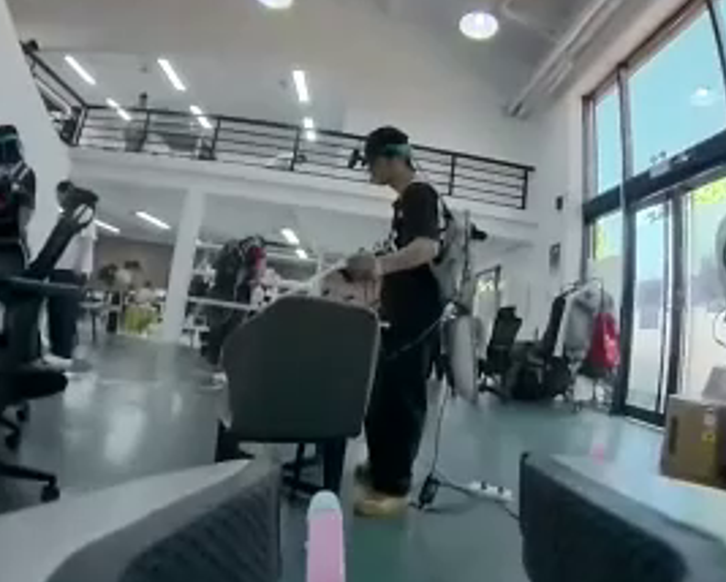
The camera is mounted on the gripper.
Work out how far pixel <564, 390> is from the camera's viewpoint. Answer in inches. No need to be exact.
172 in.
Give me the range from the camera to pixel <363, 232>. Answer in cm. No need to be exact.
677 cm.
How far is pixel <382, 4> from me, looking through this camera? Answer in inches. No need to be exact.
231 in.
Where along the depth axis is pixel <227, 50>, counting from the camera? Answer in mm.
5819 mm.
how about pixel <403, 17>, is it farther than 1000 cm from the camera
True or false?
False.
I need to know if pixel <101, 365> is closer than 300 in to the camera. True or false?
True.
